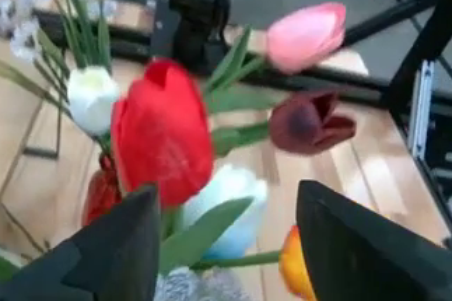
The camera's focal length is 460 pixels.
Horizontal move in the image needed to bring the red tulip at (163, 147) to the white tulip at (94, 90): left.
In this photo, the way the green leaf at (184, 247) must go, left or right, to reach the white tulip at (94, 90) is left.
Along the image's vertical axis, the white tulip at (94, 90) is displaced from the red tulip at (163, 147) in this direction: up.
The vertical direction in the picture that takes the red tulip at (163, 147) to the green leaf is down.
